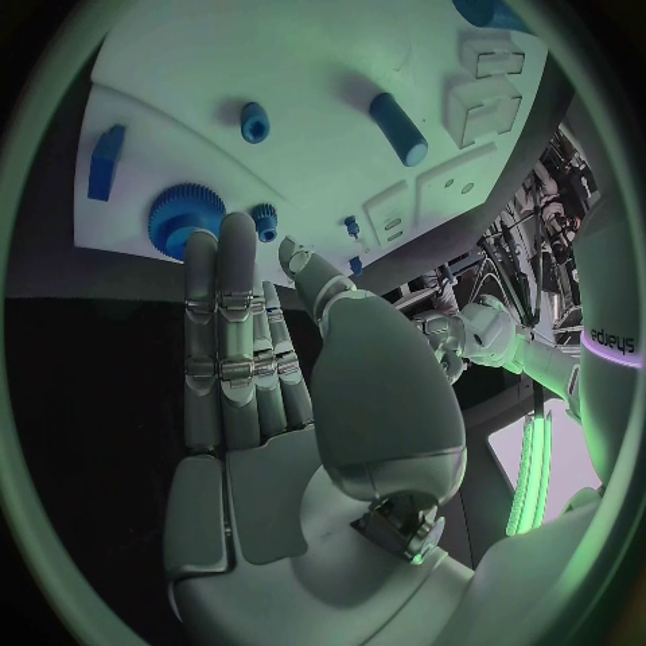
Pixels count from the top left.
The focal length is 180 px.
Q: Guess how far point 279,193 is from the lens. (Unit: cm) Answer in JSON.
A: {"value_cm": 13.1}
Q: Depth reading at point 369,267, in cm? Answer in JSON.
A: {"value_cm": 37.0}
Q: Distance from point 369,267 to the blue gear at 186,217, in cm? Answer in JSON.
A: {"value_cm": 34.0}
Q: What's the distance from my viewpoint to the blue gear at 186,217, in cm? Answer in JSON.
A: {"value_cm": 9.6}
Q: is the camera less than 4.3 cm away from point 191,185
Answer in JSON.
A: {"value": false}
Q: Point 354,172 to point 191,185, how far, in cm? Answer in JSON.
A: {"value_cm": 12.8}
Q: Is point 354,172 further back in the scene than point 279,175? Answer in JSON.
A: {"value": true}
